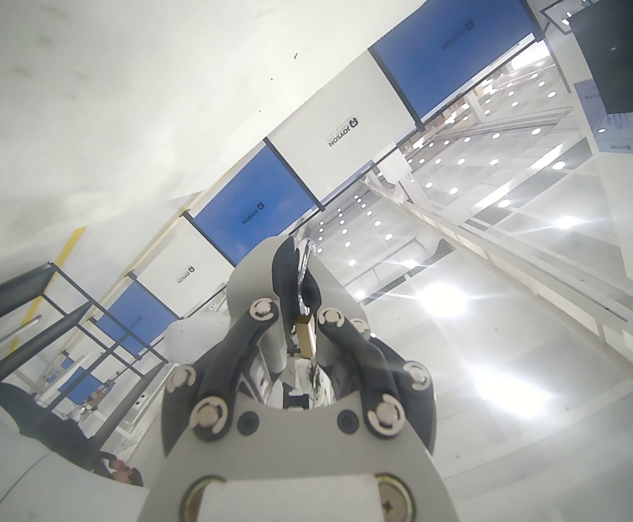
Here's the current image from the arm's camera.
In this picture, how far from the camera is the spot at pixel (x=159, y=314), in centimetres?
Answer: 407.6 centimetres
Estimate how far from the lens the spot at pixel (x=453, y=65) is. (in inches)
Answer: 95.6 inches
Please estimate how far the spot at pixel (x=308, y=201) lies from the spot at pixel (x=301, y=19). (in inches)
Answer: 118.2 inches
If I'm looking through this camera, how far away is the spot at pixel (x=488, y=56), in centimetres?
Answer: 236.4 centimetres
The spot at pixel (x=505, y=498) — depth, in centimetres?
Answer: 370.7 centimetres
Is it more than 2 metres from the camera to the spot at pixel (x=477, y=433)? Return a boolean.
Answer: true
